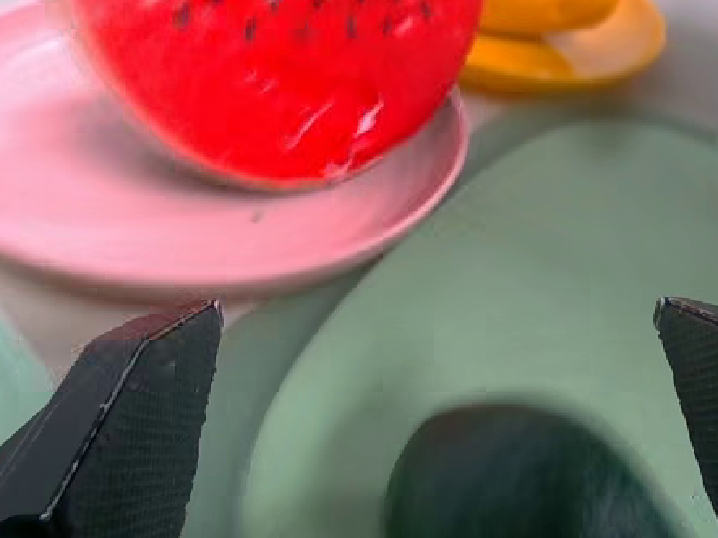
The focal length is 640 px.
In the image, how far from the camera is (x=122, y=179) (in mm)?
220

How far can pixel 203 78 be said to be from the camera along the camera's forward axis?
20.1 centimetres

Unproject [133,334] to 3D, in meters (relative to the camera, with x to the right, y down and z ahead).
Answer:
(-0.028, 0.008, 0.081)

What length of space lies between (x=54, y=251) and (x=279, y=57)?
0.304 feet

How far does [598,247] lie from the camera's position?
9.11 inches

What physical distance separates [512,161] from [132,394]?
21.9 cm

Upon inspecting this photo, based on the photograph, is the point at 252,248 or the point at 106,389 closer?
the point at 106,389

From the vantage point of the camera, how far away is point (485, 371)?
185mm

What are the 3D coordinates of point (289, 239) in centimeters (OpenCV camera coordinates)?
(-2.2, -1.0, 20.8)

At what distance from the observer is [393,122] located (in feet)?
0.785

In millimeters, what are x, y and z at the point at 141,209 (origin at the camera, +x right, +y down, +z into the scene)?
(-71, -19, 210)

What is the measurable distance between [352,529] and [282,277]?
0.077 meters

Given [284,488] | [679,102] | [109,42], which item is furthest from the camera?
[679,102]

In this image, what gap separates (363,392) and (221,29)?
0.120m

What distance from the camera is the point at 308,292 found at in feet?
0.653

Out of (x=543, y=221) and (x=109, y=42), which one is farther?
(x=543, y=221)

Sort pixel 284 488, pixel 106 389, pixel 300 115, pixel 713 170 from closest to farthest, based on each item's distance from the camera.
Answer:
pixel 106 389 → pixel 284 488 → pixel 300 115 → pixel 713 170

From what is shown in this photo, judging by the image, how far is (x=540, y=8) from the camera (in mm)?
324

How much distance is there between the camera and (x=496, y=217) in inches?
9.25

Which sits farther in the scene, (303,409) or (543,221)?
(543,221)

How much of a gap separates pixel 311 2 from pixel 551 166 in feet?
0.389

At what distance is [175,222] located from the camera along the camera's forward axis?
207mm
